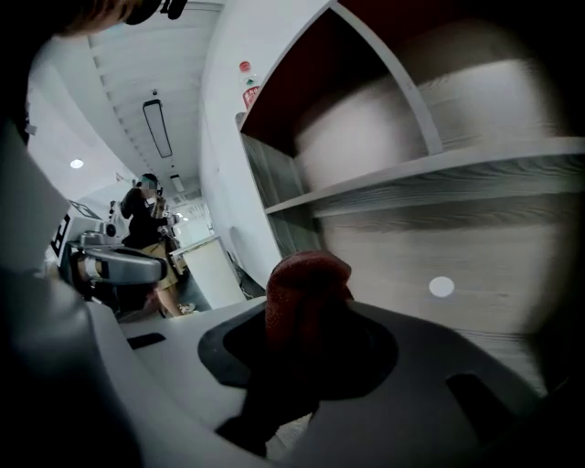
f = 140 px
Which object has the greater depth, the spot at pixel (242, 207) or the spot at pixel (305, 225)?
spot at pixel (242, 207)
How far off is the spot at pixel (287, 159) from whoever took this picture? Answer in cm.
36.5
For the spot at pixel (364, 169) and the spot at pixel (323, 182), whose distance to the camera is larger?
spot at pixel (323, 182)
Report the depth value at the spot at pixel (264, 202). Answer in cm.
32.2
Estimate the distance that separates the spot at pixel (287, 159) and the spot at pixel (323, 182). Answer in cm.
12.7
For the log: distance between the spot at pixel (305, 225) and the spot at pixel (364, 169)? Answer in cm.
21.1
The spot at pixel (219, 169): less than 170 cm from camera?
yes
